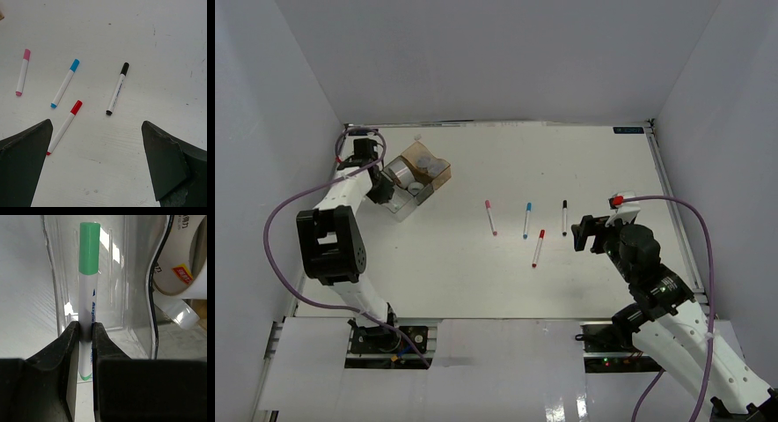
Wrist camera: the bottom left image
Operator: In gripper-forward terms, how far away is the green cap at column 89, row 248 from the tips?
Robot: 0.02 m
